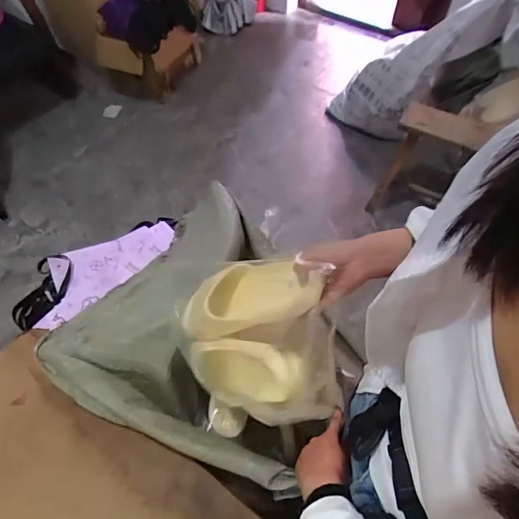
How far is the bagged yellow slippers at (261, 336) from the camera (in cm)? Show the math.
Edges: (237, 261), (237, 435)
Actual size ~ 24.4 cm
Size in the image = 435 - 261 = 174 px
Focal length ~ 400 px
Depth = focal length * actual size / size in the image = 400 * 24.4 / 174 = 56.1 cm
